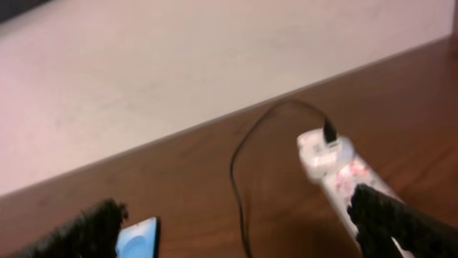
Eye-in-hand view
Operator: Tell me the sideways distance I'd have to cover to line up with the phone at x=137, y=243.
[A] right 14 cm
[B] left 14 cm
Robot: [B]
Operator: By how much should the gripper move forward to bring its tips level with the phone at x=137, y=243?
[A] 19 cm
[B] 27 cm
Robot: [A]
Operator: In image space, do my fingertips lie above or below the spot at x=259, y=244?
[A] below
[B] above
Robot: [B]
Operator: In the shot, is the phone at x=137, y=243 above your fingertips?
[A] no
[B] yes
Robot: [A]
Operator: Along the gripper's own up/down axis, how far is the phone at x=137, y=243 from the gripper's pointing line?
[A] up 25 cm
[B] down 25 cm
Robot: [B]
